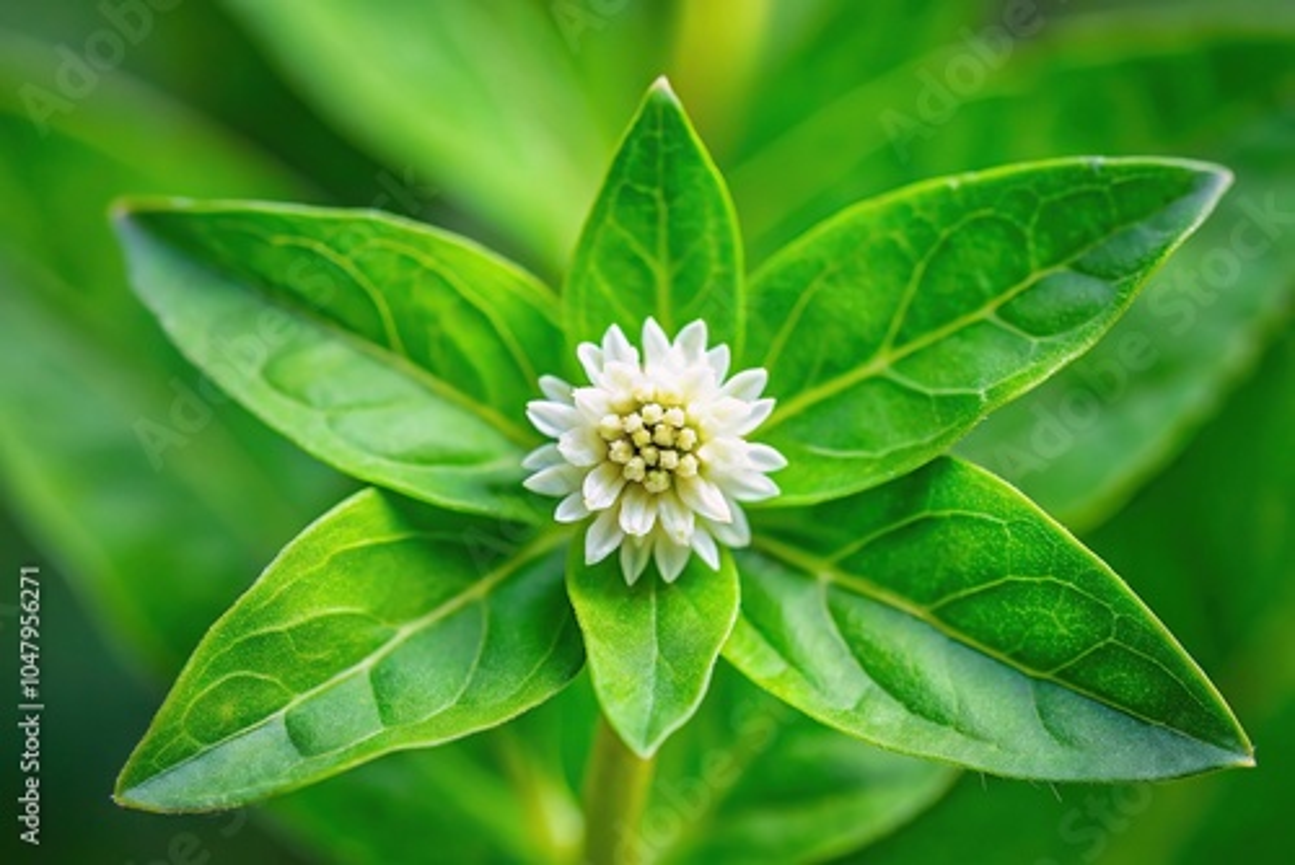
From this vantage point, how far off is the spot at (337, 428)?
Approximately 147 millimetres.
Is the spot at (542, 172) farther from the camera than the spot at (475, 348), or is it the other way around?
The spot at (542, 172).
Give me the depth of the green leaf at (975, 635).
Approximately 141 millimetres.
In this picture, how far from the camera is the spot at (894, 472)?
Approximately 143 millimetres.
How far is it from the spot at (894, 472) over to the green leaf at (975, 635)?
Approximately 11 millimetres.
